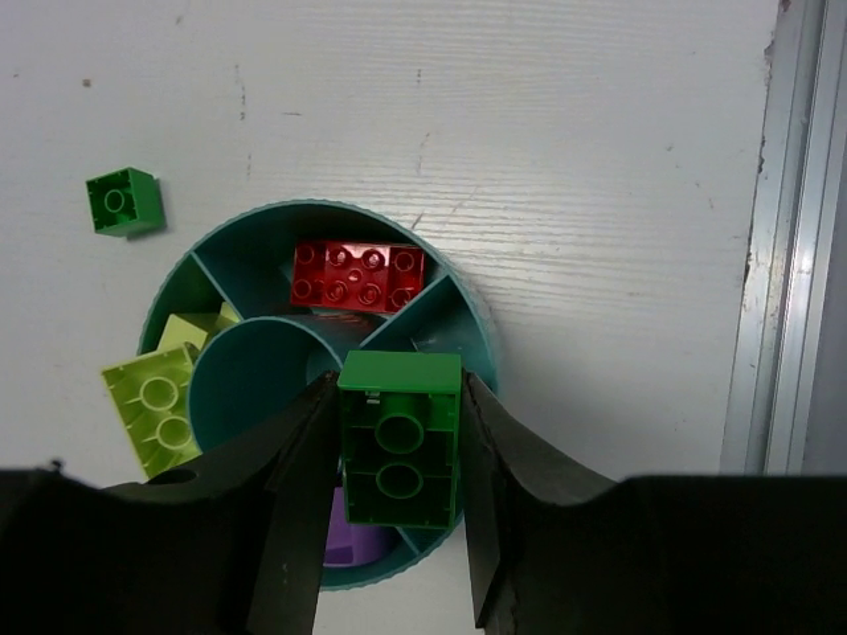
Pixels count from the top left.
Laterally, the aluminium rail lies away from the gripper tips by 0.190 m to the right.
For alignment with the red brick at pixel 359,277, the direction of travel is left.
Distance from the claw tips to the dark green brick at pixel 400,442 is estimated at 0.018 m.
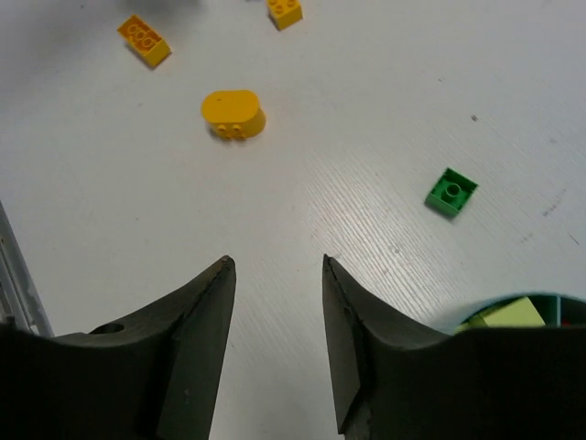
Laterally, the lime brick at pixel 513,314 lies away from the gripper tips by 0.145 m to the right.
